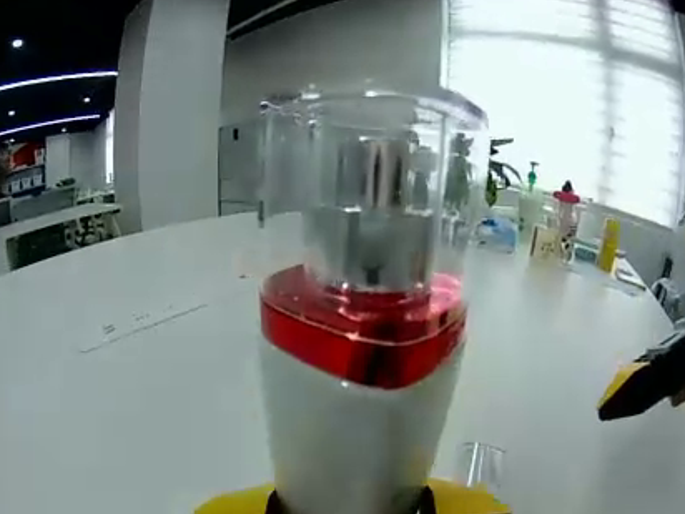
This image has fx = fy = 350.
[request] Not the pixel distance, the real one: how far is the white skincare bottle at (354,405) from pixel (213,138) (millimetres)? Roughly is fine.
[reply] 2856 mm
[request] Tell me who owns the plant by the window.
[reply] Can't tell from the photo.
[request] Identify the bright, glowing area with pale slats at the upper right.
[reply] It's a window with blinds.
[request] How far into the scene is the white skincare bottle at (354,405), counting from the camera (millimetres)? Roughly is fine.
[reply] 56 mm
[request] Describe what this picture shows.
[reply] A white container with a red band and a clear top is held up close over a white table, with assorted bottles and a plant near a bright window in the background.
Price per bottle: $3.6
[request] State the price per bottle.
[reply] $3.6
